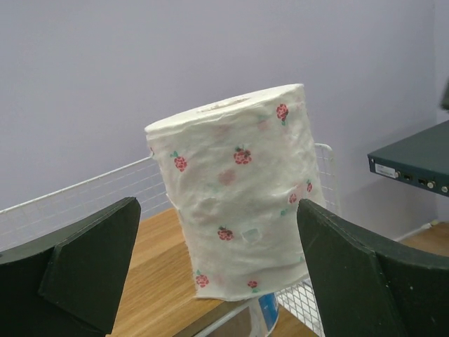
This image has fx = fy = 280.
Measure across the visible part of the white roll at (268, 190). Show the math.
Physical size ~ 9.0 cm
Edges: (178, 215), (318, 177)
Size in pixels = sqrt((318 - 178)**2 + (215 - 177)**2) = 145 px
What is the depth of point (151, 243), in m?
0.270
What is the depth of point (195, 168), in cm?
14.9
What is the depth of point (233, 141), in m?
0.140
